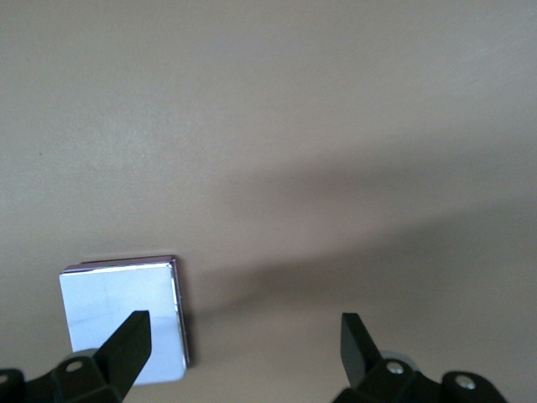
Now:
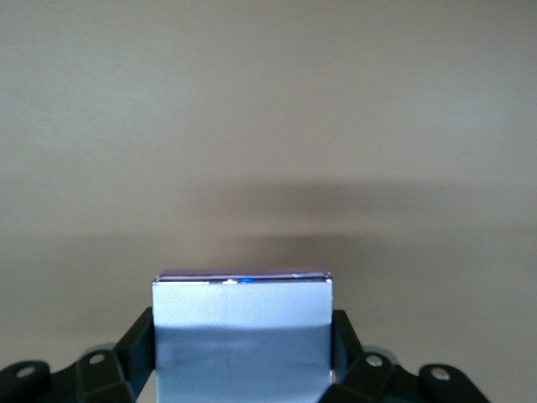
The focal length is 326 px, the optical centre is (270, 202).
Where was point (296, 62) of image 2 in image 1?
[257, 15]
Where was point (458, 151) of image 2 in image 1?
[512, 64]
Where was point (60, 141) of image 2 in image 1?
[15, 191]
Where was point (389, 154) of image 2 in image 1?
[413, 97]
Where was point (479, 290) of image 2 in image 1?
out of view
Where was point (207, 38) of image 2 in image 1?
[141, 20]
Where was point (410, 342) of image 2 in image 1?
[511, 338]
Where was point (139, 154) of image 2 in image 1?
[103, 183]
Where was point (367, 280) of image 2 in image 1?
[428, 268]
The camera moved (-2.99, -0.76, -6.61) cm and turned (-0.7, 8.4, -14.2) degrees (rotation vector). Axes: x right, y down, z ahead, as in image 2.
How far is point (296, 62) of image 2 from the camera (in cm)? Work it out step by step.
Same point in image 1: (257, 15)
Lens distortion: small
With the camera's turn undone = (257, 15) rotated by (0.7, -8.4, 14.2) degrees = (257, 5)
Disparity in y = 5 - 62 = -57 px
Pixels from centre = 5 - 202 = -197 px
Depth = (focal length * move down - pixels from centre * move ahead) / disparity = (326 * (-0.76) - (-197) * (-6.61)) / (-57) = (-247.76 - 1302.17) / (-57) = -1549.93 / (-57) = 27.2 cm
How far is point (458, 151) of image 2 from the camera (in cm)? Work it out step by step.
Same point in image 1: (512, 64)
Lens distortion: small
With the camera's turn undone = (512, 64) rotated by (0.7, -8.4, 14.2) degrees = (469, 125)
Disparity in y = 125 - 151 = -26 px
Pixels from centre = 125 - 202 = -77 px
Depth = (focal length * move down - pixels from centre * move ahead) / disparity = (326 * (-0.76) - (-77) * (-6.61)) / (-26) = (-247.76 - 508.97) / (-26) = -756.73 / (-26) = 29.1 cm
